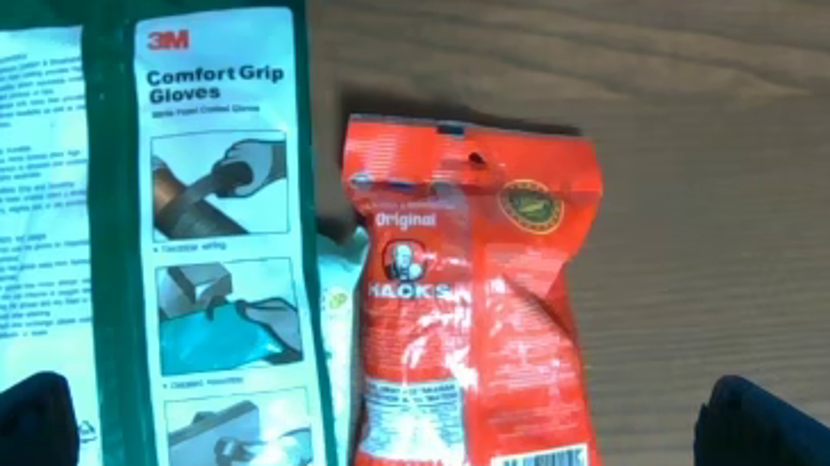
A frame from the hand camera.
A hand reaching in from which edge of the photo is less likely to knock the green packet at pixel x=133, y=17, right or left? right
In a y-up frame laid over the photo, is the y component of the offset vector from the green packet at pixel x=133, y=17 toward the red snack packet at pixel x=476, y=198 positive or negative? negative
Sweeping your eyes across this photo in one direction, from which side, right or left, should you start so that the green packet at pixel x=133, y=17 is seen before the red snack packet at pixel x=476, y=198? left
